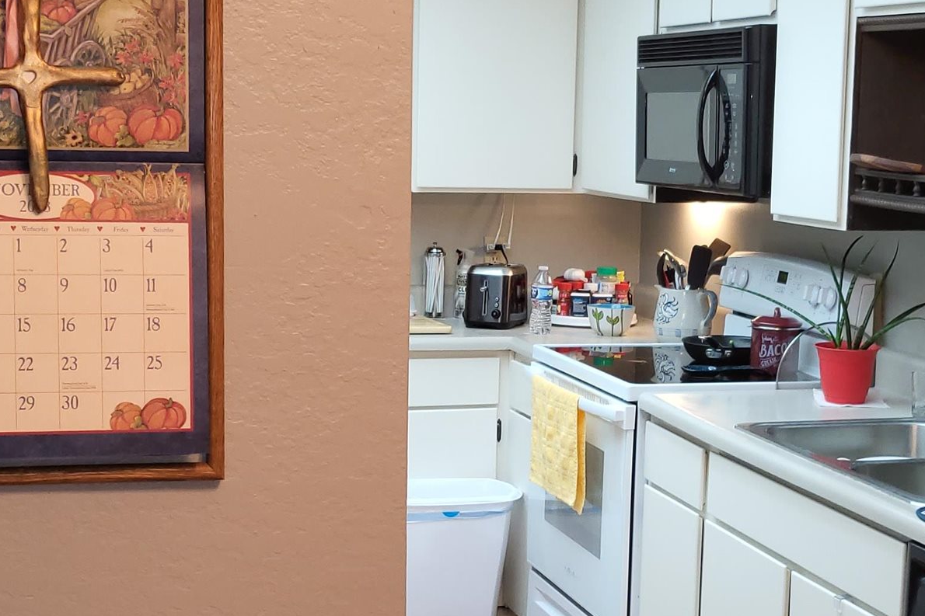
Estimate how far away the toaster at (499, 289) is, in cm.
534.8
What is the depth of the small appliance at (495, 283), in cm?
534.8
